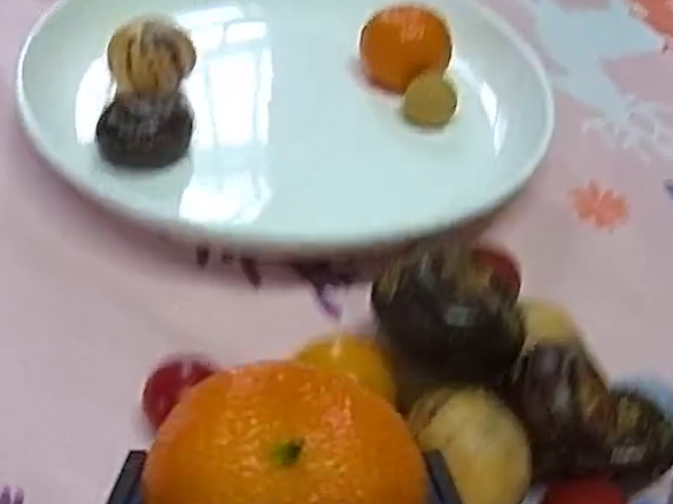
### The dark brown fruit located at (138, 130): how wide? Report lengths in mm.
41

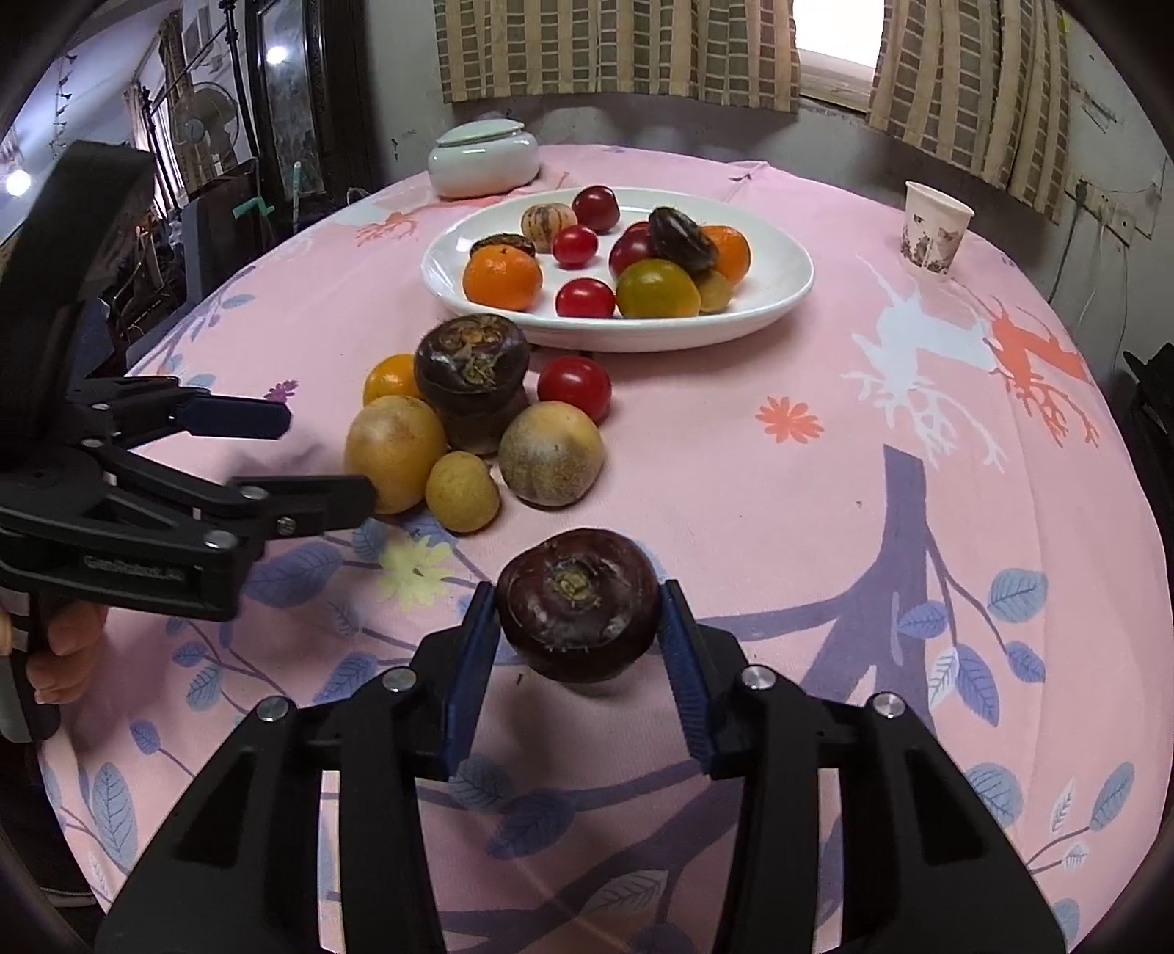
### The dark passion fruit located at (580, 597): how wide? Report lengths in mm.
41

